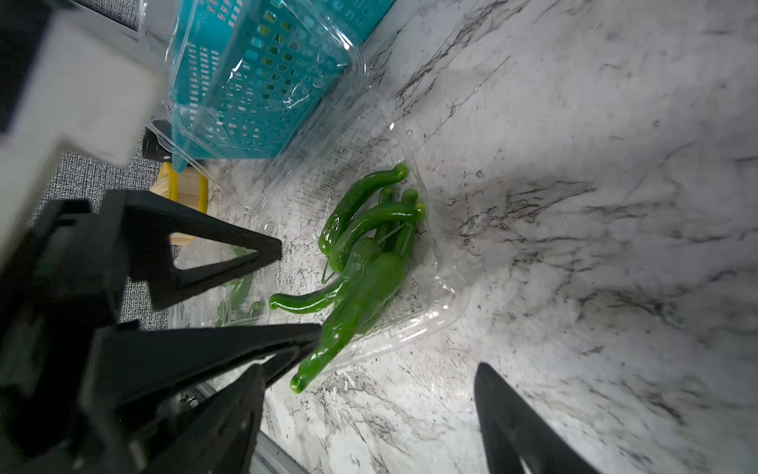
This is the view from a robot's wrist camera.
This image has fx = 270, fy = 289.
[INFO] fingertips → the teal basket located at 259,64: 233 mm
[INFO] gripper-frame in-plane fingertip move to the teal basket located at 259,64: left: 92 mm, up: 103 mm
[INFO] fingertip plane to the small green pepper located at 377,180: 128 mm
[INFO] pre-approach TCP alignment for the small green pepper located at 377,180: right: 5 mm, up: 31 mm
